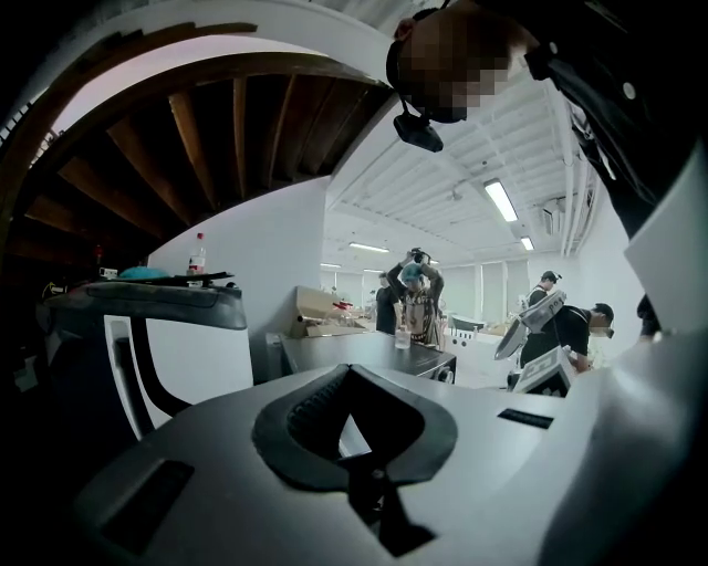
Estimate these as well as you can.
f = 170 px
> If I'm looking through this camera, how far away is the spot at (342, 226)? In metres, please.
about 3.58 m
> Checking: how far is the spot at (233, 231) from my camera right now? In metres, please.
about 1.35 m
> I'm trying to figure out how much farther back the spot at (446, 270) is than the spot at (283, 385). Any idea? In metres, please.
about 5.44 m
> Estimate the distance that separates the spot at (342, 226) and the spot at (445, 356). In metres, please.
about 3.43 m
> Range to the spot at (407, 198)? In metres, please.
about 2.43 m
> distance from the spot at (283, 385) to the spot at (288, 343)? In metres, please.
about 0.70 m
